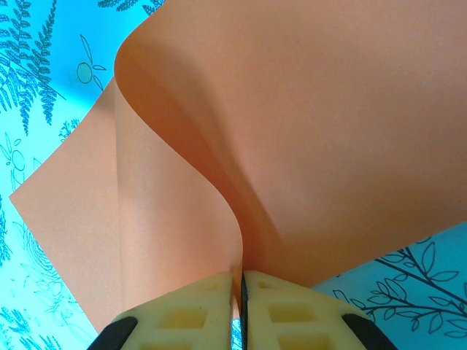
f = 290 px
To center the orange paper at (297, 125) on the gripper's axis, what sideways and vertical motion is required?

right 1.5 centimetres, up 5.1 centimetres

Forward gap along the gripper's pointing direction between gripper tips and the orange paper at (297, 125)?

0.6 centimetres

